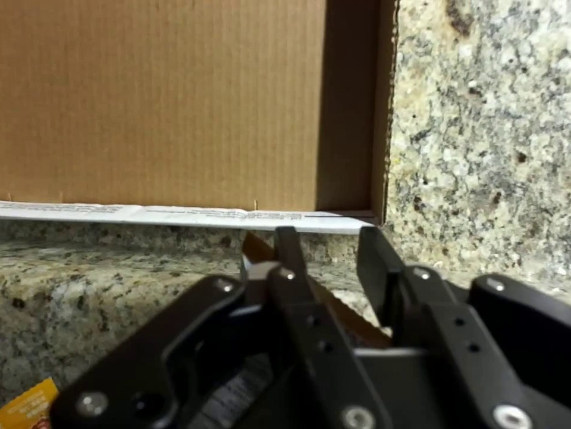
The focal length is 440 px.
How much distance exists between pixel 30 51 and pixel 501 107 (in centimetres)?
33.4

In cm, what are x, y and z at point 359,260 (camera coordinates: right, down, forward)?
(2.9, 1.8, 17.6)

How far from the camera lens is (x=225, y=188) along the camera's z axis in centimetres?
31.3

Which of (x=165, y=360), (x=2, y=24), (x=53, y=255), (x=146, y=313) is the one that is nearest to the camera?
(x=165, y=360)

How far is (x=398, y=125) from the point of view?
0.303m

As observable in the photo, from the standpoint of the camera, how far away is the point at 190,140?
0.311 m

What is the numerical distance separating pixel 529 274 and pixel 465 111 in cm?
11.9

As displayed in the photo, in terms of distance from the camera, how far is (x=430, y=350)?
102 millimetres

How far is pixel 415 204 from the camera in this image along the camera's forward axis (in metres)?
0.309

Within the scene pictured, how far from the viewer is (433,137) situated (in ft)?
0.993

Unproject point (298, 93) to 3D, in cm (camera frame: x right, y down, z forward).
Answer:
(0.8, -8.3, 30.2)

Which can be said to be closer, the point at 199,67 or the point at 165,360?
the point at 165,360

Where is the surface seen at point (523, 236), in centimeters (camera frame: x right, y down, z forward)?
(15.9, 1.5, 30.8)

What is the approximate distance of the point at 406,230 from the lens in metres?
0.312

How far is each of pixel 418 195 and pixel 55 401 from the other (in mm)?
271

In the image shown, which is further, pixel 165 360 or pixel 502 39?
pixel 502 39

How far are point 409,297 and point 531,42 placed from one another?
0.245 meters

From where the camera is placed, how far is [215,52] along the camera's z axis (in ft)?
0.988

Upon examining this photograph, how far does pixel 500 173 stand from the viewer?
30.3 centimetres

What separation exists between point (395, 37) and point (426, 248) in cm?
14.2

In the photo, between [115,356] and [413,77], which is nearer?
[115,356]

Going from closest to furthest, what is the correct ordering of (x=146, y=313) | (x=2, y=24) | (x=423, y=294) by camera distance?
1. (x=423, y=294)
2. (x=146, y=313)
3. (x=2, y=24)

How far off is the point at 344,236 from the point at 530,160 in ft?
0.429
